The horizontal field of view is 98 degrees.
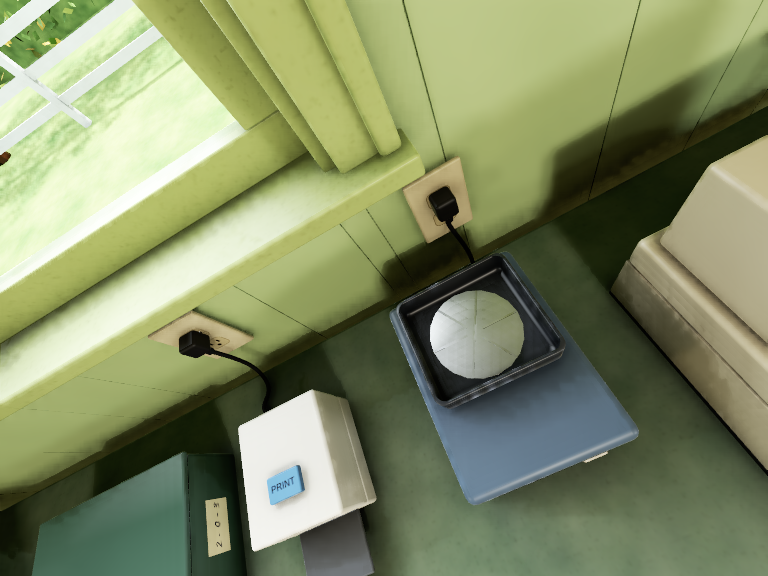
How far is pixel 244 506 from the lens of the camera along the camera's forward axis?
0.47 metres

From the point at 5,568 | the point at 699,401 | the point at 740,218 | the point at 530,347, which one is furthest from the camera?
the point at 5,568

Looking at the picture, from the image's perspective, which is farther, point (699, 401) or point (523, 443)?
point (699, 401)

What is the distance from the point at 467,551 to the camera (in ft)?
1.19

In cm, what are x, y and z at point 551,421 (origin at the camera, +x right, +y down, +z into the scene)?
(14.0, 11.2, 28.1)

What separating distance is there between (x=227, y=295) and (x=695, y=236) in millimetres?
466

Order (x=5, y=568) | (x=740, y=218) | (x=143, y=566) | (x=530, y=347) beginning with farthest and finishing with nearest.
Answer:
1. (x=5, y=568)
2. (x=143, y=566)
3. (x=530, y=347)
4. (x=740, y=218)

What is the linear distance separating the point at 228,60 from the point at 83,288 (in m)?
0.31

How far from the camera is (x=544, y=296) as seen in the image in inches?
17.37

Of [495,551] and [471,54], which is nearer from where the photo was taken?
[471,54]

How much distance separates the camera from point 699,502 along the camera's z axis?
1.033ft

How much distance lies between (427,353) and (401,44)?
0.27 metres

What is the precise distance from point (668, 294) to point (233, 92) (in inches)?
16.62

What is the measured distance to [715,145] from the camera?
0.44 m

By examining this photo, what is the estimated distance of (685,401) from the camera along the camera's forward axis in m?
0.35

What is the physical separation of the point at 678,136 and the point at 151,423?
0.99 metres

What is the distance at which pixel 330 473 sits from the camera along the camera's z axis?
0.35m

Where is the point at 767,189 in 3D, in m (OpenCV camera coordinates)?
(0.229, -0.059, 0.201)

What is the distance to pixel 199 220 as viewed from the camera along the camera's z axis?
0.37 metres

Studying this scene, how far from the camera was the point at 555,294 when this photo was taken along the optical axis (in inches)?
17.22

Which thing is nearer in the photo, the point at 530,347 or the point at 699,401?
the point at 530,347

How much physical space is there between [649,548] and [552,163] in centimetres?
42.3

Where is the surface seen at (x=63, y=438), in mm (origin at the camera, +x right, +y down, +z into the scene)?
(-536, 252, 562)
